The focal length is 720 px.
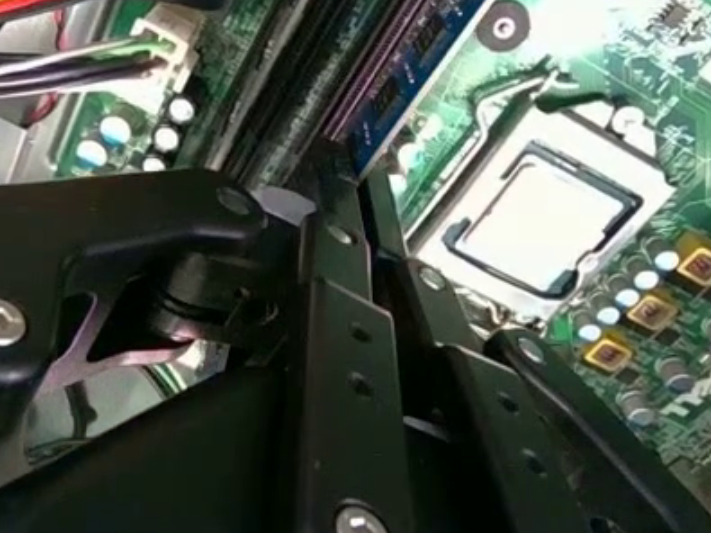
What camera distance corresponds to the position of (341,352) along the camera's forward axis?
0.091 m

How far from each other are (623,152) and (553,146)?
17mm

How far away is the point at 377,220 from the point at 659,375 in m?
0.125

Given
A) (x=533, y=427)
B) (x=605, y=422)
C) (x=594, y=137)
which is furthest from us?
(x=594, y=137)

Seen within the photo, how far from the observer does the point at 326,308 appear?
0.098m

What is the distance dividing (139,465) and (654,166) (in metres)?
0.153

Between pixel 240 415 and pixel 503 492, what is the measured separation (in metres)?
0.031

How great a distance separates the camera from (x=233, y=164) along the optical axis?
17.7 cm

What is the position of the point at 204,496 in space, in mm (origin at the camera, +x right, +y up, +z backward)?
(-15, -23, -70)

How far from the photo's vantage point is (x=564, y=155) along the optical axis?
0.179 m

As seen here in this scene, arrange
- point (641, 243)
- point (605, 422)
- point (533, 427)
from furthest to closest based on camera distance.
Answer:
point (641, 243)
point (605, 422)
point (533, 427)

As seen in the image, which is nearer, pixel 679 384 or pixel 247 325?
pixel 247 325

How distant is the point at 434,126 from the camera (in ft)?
0.586

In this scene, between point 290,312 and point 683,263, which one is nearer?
point 290,312

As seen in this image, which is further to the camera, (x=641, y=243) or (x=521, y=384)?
(x=641, y=243)

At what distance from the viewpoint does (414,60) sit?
161 mm

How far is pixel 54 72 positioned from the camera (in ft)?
0.413

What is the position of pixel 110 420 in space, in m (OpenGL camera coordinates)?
(-0.090, -0.056, -0.256)

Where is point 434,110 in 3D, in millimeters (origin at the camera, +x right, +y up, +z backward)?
(19, 38, -176)

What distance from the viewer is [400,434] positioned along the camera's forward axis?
0.271 feet

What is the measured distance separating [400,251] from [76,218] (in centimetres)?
6.7

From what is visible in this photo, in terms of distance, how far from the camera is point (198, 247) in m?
0.108
